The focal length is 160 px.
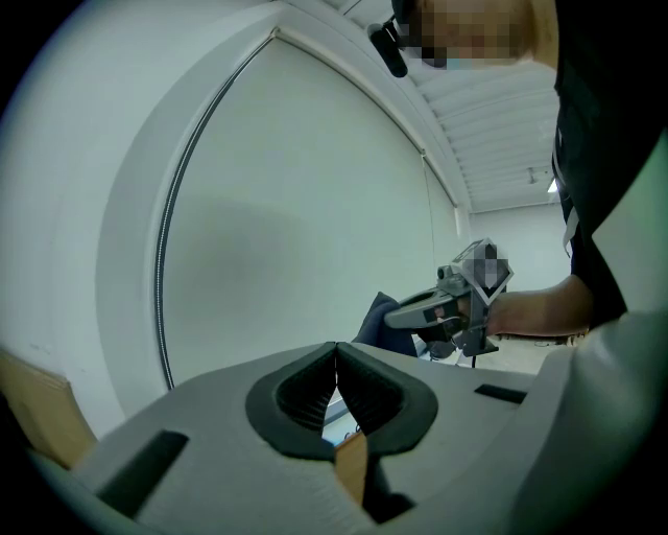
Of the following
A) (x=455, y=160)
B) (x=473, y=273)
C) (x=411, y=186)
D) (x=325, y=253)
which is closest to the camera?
(x=473, y=273)

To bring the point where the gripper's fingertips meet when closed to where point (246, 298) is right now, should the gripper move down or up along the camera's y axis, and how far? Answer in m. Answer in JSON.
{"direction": "down", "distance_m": 0.040}

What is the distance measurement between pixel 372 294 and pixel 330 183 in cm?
52.3

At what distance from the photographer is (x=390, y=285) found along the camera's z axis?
0.816 meters

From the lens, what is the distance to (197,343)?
301 mm

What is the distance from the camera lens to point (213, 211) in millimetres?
353

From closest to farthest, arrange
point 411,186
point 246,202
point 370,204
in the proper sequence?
point 246,202, point 370,204, point 411,186

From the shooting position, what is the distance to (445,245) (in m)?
1.642

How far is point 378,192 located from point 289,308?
760 millimetres

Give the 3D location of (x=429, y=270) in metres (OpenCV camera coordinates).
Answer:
(0.818, 0.050, 1.224)

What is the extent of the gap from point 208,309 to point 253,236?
23.1 cm

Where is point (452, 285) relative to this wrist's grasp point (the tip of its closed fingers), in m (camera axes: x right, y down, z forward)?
(0.161, -0.023, 0.082)

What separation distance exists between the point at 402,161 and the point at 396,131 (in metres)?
0.430

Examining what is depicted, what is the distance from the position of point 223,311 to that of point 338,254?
0.430m

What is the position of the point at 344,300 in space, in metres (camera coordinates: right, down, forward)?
(0.045, 0.142, 0.609)

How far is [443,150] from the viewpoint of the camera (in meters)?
1.709

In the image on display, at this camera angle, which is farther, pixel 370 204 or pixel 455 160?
pixel 455 160

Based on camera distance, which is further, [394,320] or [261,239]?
[261,239]

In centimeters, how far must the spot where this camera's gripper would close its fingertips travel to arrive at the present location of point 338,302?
48.6

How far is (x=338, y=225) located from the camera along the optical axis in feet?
2.039

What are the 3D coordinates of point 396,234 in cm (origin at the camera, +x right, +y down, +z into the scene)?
(37.4, -17.9, 89.9)

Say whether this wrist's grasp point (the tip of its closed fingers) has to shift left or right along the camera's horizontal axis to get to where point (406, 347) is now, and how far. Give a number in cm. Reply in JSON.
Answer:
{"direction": "right", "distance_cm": 10.0}

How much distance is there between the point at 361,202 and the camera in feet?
2.384

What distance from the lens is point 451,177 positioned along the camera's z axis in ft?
7.047

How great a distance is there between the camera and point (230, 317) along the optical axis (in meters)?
0.362

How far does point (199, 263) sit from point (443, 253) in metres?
1.976

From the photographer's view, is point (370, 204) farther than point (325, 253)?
Yes
